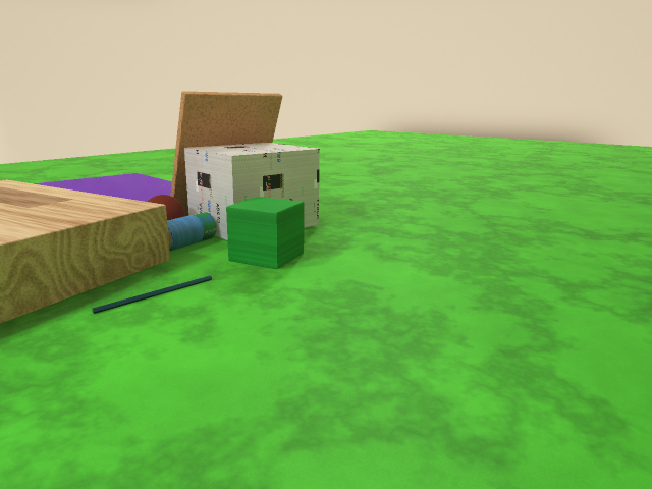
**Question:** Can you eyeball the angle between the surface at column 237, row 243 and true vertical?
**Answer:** 0 degrees

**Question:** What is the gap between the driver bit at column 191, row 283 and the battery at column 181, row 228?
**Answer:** 7.2 centimetres

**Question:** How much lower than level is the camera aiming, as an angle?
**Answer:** 17 degrees

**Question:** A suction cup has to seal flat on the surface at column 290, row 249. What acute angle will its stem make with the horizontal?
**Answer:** 0 degrees

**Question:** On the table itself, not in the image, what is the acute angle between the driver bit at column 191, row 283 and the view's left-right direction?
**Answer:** 45 degrees

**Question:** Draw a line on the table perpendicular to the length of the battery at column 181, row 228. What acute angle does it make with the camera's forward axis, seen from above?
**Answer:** 56 degrees

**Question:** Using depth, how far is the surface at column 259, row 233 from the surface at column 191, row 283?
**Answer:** 6.7 centimetres

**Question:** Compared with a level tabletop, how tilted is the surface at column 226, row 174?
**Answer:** 90 degrees

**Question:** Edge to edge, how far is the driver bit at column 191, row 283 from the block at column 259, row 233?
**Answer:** 4.0 centimetres

